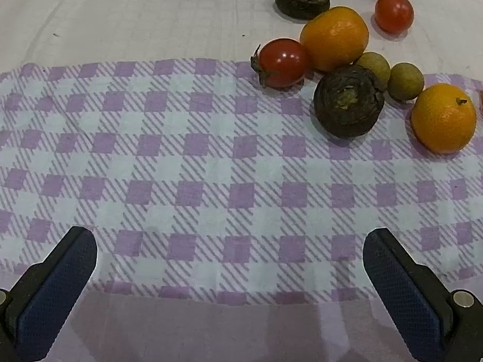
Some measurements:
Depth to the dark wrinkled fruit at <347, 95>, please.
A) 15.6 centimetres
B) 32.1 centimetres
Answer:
A
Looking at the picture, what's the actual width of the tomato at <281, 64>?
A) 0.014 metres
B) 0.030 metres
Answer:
B
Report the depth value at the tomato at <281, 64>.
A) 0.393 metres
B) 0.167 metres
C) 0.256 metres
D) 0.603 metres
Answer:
B
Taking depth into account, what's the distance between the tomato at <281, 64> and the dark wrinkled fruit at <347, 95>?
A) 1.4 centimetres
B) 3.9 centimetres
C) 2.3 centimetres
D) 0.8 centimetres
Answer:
B
